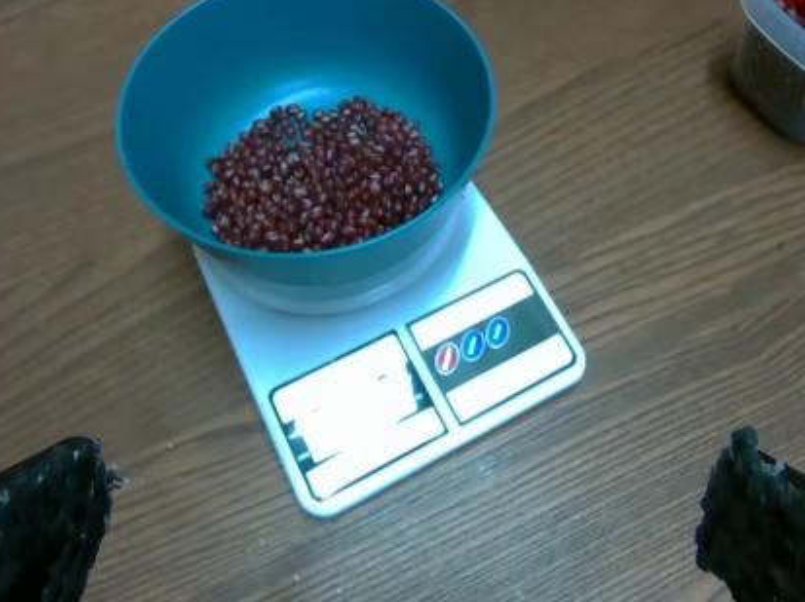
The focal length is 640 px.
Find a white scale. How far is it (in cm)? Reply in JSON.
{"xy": [396, 361], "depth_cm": 30.6}
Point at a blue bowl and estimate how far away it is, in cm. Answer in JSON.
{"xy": [312, 37], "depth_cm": 34.4}
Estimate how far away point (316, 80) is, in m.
0.36
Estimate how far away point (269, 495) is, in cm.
29.6
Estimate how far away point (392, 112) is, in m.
0.35
